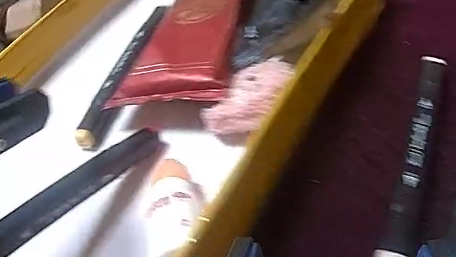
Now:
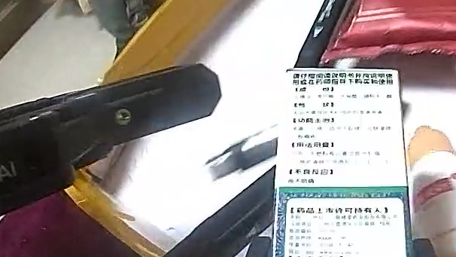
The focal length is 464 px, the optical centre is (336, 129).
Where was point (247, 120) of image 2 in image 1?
[49, 156]
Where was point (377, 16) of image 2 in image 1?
[148, 70]
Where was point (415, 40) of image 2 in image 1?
[174, 90]
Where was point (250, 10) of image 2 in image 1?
[67, 65]
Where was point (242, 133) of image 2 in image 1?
[45, 166]
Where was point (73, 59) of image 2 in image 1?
out of view
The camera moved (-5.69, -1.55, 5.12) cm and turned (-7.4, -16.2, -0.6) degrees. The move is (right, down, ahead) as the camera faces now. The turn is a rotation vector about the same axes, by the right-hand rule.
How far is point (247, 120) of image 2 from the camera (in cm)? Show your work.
In image 1: (49, 156)
Lens distortion: too large to triangulate
Depth ≈ 24.4 cm
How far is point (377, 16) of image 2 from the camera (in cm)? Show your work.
In image 1: (148, 70)
Lens distortion: too large to triangulate
Depth ≈ 22.8 cm
